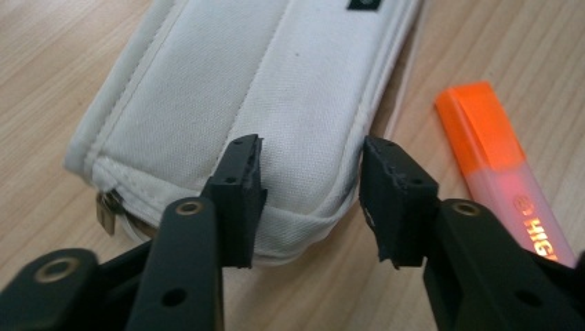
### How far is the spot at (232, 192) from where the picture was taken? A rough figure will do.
3in

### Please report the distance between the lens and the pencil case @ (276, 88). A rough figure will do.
5in

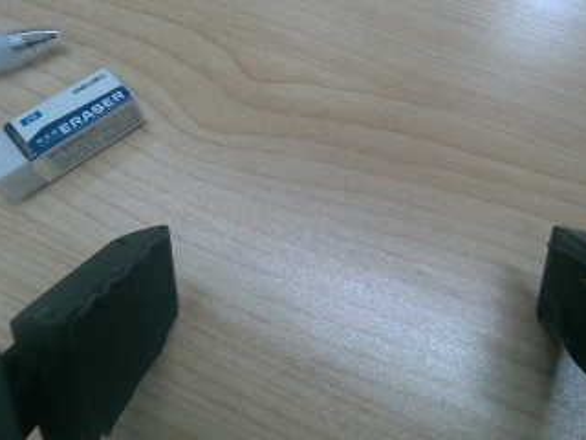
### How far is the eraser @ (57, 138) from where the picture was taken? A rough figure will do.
5in

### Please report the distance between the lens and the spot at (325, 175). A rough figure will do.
5in

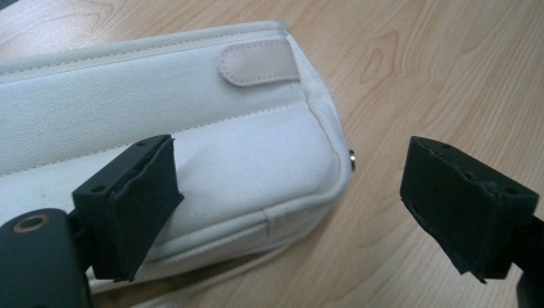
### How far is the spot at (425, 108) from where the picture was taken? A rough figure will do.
7in

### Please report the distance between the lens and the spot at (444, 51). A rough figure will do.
8in

